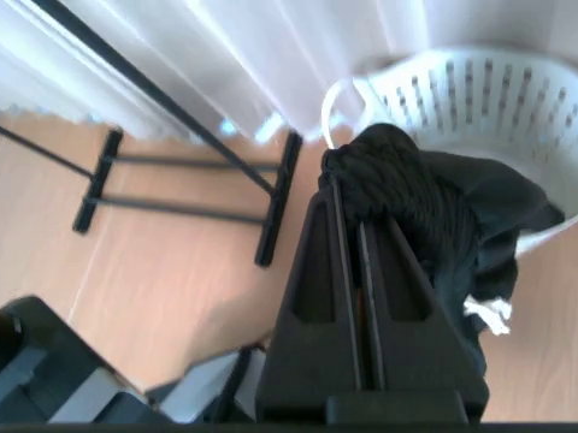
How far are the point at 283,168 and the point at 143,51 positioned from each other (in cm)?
45.6

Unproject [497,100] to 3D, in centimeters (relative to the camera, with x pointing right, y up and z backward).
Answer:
(42.1, 23.4, -76.2)

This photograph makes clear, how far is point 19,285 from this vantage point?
1513mm

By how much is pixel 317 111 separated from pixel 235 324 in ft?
2.033

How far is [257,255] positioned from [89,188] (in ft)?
2.521

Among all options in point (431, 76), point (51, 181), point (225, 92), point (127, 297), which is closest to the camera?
point (431, 76)

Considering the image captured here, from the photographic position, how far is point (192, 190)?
1291 mm

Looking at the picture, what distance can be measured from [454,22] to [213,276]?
2.843 ft

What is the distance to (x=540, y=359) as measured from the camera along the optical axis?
29.76 inches

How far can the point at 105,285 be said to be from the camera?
132.4 centimetres

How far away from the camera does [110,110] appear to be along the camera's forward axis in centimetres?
130.4

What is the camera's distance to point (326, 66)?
839mm

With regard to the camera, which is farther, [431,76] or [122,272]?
[122,272]

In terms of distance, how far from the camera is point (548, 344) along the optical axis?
75.7cm

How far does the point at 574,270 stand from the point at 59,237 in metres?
1.608

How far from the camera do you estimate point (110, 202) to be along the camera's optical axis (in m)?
1.430

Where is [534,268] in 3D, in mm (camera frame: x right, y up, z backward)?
(529, -113, -809)

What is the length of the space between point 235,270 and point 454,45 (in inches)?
30.63

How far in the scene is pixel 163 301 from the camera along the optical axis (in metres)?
1.202

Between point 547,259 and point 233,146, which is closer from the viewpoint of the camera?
point 547,259

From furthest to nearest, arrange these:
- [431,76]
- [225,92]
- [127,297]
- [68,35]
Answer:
[127,297] → [225,92] → [68,35] → [431,76]

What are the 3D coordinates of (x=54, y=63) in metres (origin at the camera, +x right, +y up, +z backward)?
(-0.635, 0.419, -1.116)
